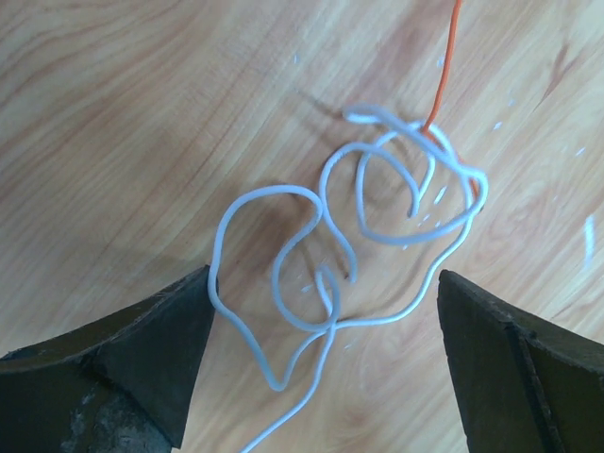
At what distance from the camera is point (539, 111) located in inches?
6.77

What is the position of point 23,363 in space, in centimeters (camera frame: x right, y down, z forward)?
(-4.5, 2.2, 6.8)

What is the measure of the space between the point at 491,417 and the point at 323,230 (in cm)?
8.9

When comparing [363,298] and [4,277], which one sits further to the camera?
[363,298]

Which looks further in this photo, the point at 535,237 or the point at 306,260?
the point at 535,237

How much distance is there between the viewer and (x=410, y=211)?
0.172 meters

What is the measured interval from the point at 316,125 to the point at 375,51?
0.109ft

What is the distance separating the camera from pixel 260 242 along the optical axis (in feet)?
0.519

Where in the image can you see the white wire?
(274, 192)

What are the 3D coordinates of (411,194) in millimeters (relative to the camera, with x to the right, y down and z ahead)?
(46, -13, 169)

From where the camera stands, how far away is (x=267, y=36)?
0.132m

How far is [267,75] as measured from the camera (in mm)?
137

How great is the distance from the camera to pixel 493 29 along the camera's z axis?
0.153 metres

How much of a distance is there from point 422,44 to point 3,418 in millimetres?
154

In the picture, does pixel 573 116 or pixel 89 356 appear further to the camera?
pixel 573 116

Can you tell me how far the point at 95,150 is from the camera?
0.131 meters

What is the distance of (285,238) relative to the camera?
0.526 feet

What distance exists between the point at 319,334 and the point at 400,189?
73 mm
